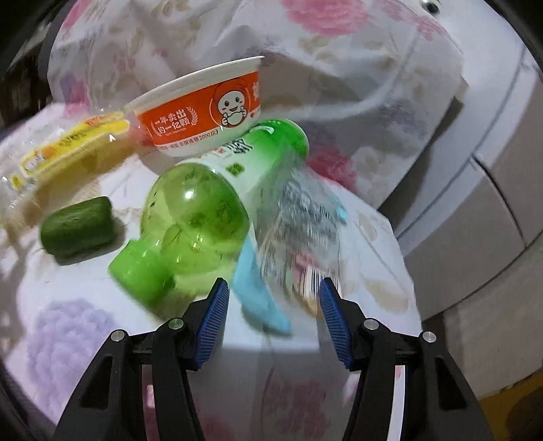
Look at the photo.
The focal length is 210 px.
[INFO] distance camera to the spot at 279,403 (centimeters): 8
[INFO] farther one between the spot at 217,128 and the spot at 421,224: spot at 421,224
[INFO] the spot at 408,162 camera range (centimeters): 23
[INFO] viewer distance to the spot at 415,100 (centimeters): 18
[INFO] camera-to-spot at 340,293 distance (centimeters): 15
